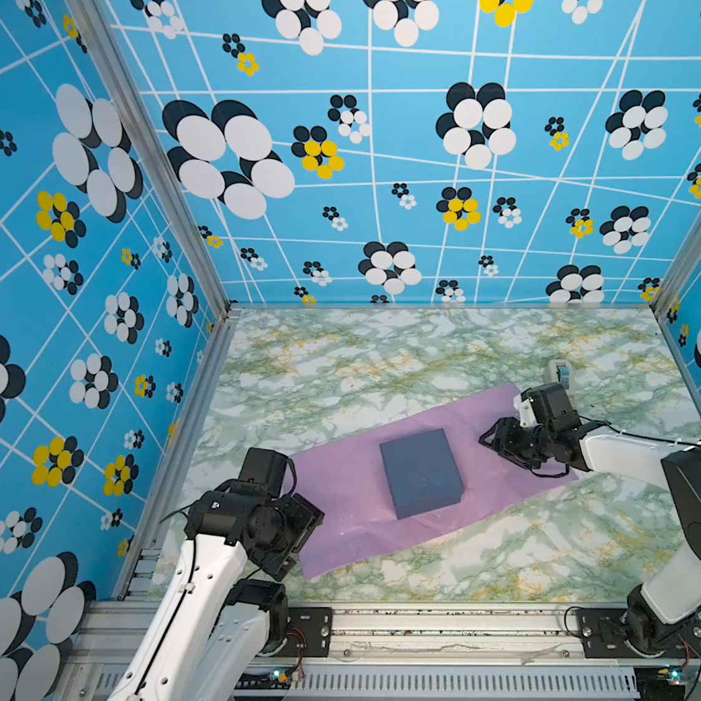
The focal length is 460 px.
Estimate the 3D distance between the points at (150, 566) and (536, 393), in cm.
76.3
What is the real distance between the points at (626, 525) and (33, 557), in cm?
97.7
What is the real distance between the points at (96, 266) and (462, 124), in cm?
72.2
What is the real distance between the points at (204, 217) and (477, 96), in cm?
66.2
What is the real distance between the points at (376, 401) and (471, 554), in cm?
38.1
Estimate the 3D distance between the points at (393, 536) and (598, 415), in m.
0.522
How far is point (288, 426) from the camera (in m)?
1.005
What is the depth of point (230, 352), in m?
1.136
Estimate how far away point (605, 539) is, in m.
0.852
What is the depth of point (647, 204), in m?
1.036
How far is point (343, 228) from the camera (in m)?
1.088
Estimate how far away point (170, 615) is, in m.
0.458
